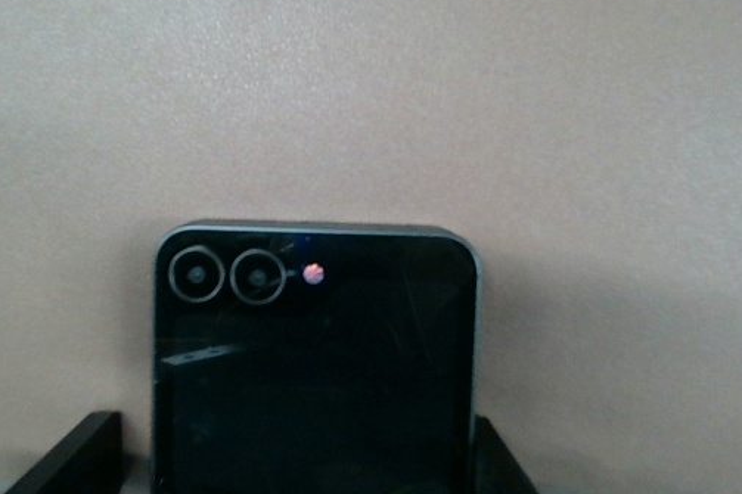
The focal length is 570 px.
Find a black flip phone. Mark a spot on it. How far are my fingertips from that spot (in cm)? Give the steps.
Where the fingertips would meet: pixel (294, 423), depth ≈ 16.4 cm
Black flip phone: pixel (314, 369), depth ≈ 13.0 cm
Ahead = object depth - fingertip depth = 13.0 - 16.4 = -3.4 cm
Right of the fingertips ≈ 0.7 cm
Down from the fingertips ≈ -2.5 cm
Straight-line distance = sqrt(ahead^2 + right^2 + down^2) = sqrt((-3.4)^2 + 0.7^2 + (-2.5)^2) = 4.3 cm
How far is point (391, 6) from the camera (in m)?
0.135
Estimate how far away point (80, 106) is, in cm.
13.6
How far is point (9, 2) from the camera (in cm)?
13.4
